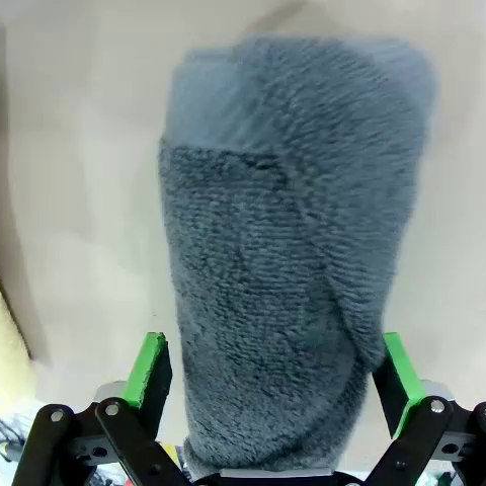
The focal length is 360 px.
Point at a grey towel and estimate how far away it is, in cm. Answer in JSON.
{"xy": [294, 137], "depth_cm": 9.1}
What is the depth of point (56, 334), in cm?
19.2
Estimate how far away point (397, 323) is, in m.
0.164
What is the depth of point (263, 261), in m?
0.102
